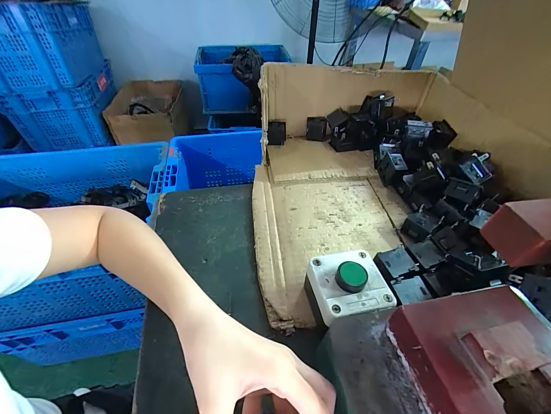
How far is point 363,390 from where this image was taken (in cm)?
18.1

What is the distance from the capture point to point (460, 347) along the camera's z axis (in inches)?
6.57

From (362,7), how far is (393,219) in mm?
1685

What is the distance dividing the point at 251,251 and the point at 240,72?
1202 millimetres

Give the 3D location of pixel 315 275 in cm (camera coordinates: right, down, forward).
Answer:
(4.0, 6.8, 25.6)

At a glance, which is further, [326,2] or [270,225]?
[326,2]

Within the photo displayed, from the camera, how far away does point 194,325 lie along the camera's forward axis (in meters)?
0.191

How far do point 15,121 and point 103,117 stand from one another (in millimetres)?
352

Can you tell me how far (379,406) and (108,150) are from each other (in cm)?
88.0

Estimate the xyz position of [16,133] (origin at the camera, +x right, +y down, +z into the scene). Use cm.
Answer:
(-122.8, -34.8, 121.8)

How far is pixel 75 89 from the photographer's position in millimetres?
1169

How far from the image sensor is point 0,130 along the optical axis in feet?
3.891

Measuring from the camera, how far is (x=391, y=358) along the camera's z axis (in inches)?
7.72

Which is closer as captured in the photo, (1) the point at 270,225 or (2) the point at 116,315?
(1) the point at 270,225

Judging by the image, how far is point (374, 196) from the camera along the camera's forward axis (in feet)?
1.341

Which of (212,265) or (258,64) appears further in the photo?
(258,64)

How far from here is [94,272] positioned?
572 mm

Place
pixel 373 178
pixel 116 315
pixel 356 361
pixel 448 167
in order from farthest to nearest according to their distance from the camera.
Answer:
pixel 116 315 > pixel 373 178 > pixel 448 167 > pixel 356 361

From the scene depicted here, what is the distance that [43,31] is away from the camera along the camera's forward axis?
100.6 centimetres

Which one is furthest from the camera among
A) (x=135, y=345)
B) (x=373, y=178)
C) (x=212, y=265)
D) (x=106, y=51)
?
(x=106, y=51)

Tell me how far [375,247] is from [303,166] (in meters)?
0.200

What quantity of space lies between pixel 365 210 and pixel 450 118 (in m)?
0.262

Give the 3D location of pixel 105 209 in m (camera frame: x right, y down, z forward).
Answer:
(-0.210, 0.003, 0.317)
